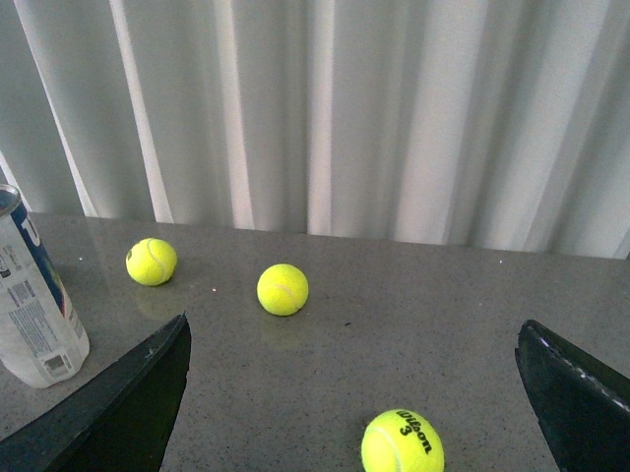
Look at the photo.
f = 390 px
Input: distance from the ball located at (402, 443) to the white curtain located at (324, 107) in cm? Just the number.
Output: 46.8
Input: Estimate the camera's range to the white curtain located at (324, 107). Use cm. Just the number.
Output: 59.6
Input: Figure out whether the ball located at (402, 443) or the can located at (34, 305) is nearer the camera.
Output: ball
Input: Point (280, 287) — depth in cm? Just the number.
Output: 49.6
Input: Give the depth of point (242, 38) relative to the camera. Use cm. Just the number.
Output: 55.1
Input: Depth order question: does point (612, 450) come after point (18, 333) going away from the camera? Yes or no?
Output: no
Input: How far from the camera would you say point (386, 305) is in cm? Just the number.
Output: 54.9
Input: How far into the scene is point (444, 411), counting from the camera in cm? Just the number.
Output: 40.3
